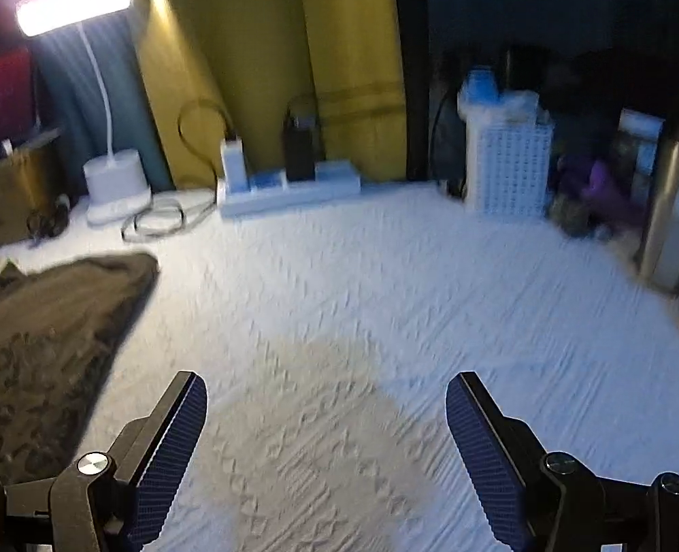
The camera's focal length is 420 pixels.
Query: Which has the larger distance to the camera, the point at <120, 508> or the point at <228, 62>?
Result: point at <228, 62>
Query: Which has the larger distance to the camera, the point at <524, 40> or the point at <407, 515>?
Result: point at <524, 40>
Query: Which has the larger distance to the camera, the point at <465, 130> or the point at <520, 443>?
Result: point at <465, 130>
